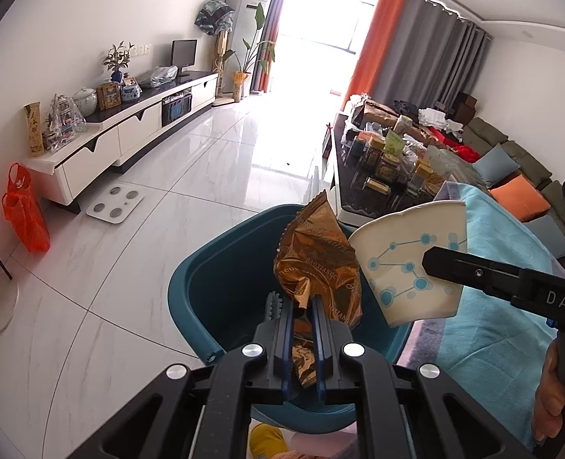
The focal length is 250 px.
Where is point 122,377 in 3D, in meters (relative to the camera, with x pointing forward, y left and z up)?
(0.570, 0.541, -0.473)

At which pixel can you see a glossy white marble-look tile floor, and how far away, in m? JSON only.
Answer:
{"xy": [137, 230], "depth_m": 1.034}

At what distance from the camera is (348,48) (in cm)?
271.9

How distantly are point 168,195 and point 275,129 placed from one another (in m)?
1.378

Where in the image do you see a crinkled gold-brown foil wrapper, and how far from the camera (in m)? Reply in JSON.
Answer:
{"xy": [318, 262], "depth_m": 0.128}

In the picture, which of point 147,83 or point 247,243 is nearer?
point 247,243

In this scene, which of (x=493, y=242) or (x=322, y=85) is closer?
(x=493, y=242)

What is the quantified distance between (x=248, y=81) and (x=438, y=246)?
3.294 metres

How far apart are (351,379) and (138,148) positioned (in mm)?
1805

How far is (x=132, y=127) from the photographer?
1283mm

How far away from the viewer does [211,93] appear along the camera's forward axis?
2.286m

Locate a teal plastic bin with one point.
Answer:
(202, 278)

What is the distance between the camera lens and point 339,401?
6.2 centimetres

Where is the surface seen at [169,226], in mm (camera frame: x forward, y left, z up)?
(1098, 546, 18)

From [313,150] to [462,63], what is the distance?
272.0cm

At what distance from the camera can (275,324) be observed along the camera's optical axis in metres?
0.096

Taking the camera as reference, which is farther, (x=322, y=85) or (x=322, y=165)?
(x=322, y=85)

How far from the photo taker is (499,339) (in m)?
0.130

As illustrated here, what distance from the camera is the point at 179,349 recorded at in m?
0.705

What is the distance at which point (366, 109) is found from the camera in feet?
6.564
